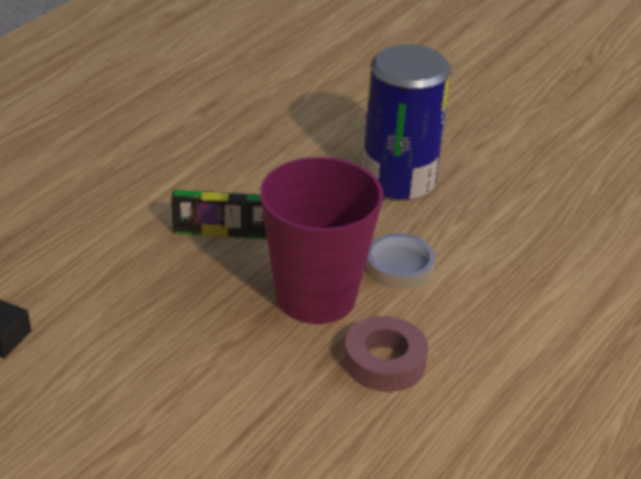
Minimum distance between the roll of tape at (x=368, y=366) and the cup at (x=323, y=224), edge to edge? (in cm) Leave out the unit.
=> 2
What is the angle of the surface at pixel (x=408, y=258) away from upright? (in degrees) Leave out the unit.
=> 89
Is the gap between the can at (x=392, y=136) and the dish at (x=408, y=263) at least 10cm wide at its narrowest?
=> nope
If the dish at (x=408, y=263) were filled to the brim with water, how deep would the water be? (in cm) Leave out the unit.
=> 1
